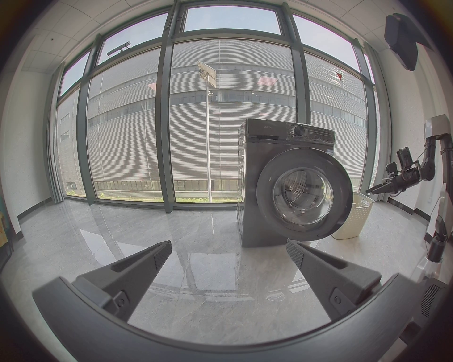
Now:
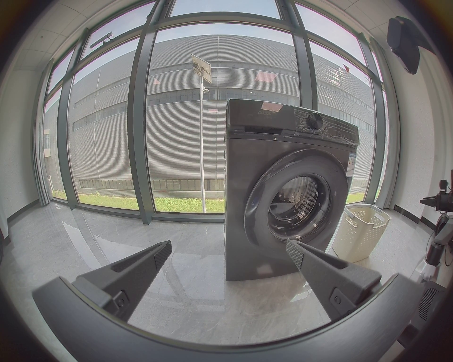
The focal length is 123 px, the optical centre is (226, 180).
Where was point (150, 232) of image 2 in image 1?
[172, 219]
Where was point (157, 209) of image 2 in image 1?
[177, 200]
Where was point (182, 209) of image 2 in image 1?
[199, 199]
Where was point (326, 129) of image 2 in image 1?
[307, 135]
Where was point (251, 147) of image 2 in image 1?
[260, 147]
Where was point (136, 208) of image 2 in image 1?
[158, 200]
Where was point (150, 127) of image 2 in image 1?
[173, 130]
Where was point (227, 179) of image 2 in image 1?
[246, 167]
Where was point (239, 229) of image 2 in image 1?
[253, 201]
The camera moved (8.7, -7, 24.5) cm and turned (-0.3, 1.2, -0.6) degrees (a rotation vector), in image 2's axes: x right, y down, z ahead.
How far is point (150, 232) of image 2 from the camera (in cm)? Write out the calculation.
In image 1: (172, 219)
Lens distortion: too large to triangulate
Depth by eye ≈ 89.4 cm
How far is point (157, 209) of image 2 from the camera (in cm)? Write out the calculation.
In image 1: (177, 200)
Lens distortion: too large to triangulate
Depth by eye ≈ 111.6 cm
